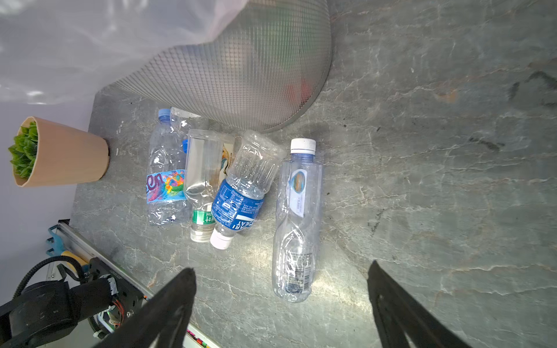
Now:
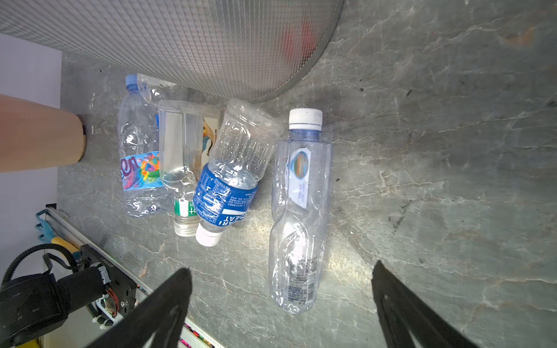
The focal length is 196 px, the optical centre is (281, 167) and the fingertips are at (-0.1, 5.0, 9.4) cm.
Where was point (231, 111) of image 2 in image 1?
[248, 138]
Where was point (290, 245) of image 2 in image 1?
[290, 242]
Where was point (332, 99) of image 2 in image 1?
[323, 132]
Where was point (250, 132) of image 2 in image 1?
[261, 154]
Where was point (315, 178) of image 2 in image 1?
[310, 192]
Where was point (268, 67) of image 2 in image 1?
[275, 107]
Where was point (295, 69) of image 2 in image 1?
[295, 110]
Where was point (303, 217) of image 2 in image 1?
[300, 223]
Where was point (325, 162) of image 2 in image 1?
[318, 180]
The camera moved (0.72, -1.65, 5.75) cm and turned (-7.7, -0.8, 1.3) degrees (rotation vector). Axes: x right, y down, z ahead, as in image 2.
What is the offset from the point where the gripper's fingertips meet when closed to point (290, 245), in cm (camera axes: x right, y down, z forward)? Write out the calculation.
In image 1: (290, 242)
Lens distortion: small
With the camera's turn undone = (290, 242) rotated by (7.7, 0.8, -1.3) degrees = (294, 213)
Parallax in y = 213 − 245 = -32 px
Pixels from centre = 213 − 167 = 46 px
Depth = (focal length × move down − pixels from centre × move ahead) / parallax = (196 × (-1.65) − 46 × 5.75) / (-32) = (-323.4 − 264.5) / (-32) = -587.9 / (-32) = 18.4 cm
Right of the camera ≈ 0.9 cm
Down from the camera ≈ 6.8 cm
From the fingertips = (right, down, depth) − fingertips = (0.9, 6.8, 18.4) − (-0.1, 5.0, 9.4) = (1.0, 1.8, 9.0) cm
Would closing now pinch that exact spot? no
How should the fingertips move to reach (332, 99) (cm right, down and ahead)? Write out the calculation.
In image 1: (323, 132)
Lens distortion: small
With the camera's turn undone = (323, 132) rotated by (7.7, 0.8, -1.3) degrees = (326, 103)
Parallax in x = 326 − 332 = -6 px, too small to triangulate
Estimated depth ≈ 20.9 cm
Right of the camera ≈ 5.4 cm
Down from the camera ≈ -6.8 cm
From the fingertips = (right, down, depth) − fingertips = (5.4, -6.8, 20.9) − (-0.1, 5.0, 9.4) = (5.5, -11.8, 11.5) cm
Would closing now pinch that exact spot? no
